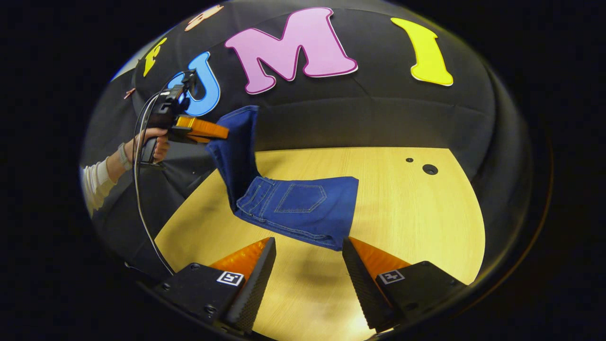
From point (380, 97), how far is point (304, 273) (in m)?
0.539

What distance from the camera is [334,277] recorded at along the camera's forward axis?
0.212 meters

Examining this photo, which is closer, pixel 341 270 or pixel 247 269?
pixel 247 269

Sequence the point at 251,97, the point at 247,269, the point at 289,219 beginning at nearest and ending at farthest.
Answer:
1. the point at 247,269
2. the point at 289,219
3. the point at 251,97

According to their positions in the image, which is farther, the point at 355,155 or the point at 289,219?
the point at 355,155

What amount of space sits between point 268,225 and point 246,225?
0.254 feet

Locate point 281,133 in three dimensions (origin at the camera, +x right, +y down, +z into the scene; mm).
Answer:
(-90, -185, 587)

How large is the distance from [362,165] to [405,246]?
0.310 metres

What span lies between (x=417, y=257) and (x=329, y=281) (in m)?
0.181

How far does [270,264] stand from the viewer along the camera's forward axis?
0.113 metres

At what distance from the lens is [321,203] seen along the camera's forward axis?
12.86 inches

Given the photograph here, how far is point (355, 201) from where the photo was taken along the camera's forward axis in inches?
12.97

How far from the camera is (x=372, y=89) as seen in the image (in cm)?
33.9

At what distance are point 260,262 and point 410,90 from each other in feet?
1.731

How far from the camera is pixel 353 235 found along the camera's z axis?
0.285 metres

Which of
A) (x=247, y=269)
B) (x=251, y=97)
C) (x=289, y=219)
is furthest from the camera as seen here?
(x=251, y=97)

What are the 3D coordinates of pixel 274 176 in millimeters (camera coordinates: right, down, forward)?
(-106, 11, 540)

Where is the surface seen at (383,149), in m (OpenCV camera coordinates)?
(0.289, -0.101, 0.494)

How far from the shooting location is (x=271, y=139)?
634 millimetres

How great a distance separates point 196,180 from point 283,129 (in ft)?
2.421

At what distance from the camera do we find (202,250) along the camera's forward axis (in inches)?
12.64

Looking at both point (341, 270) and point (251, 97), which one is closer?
point (341, 270)

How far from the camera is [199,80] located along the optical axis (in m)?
0.410
